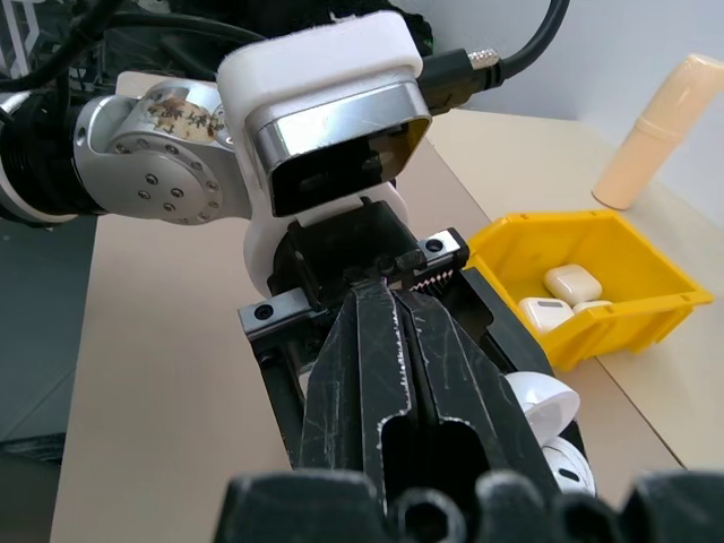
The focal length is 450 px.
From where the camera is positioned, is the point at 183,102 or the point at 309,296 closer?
the point at 309,296

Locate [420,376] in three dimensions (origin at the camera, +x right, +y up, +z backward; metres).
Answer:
(0.009, -0.015, -0.065)

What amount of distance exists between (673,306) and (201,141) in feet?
1.108

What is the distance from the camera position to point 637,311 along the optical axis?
0.311 m

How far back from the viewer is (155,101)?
0.199 meters

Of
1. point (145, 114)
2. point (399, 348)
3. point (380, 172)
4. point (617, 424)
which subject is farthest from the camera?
point (617, 424)

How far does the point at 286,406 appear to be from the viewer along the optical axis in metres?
0.134

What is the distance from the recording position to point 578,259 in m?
0.426

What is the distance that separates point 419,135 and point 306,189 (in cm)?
3.4

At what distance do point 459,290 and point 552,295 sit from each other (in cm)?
29.5

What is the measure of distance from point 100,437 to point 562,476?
0.231m

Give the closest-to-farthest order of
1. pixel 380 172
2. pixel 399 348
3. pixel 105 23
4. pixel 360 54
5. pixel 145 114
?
1. pixel 399 348
2. pixel 360 54
3. pixel 380 172
4. pixel 105 23
5. pixel 145 114

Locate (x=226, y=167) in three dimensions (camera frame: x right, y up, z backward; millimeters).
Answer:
(-58, 45, -199)

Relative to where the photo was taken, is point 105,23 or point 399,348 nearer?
point 399,348

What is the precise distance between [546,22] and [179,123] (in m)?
0.148

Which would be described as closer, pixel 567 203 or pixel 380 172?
pixel 380 172

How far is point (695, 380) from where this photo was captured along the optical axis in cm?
37.7

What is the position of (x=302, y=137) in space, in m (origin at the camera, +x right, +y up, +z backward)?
(-0.012, 0.029, -0.099)

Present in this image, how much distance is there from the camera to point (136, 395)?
0.264 m

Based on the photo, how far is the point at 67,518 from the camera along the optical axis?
210mm

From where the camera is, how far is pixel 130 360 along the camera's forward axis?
28.0cm

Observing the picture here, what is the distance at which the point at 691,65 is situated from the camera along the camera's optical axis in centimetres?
49.8
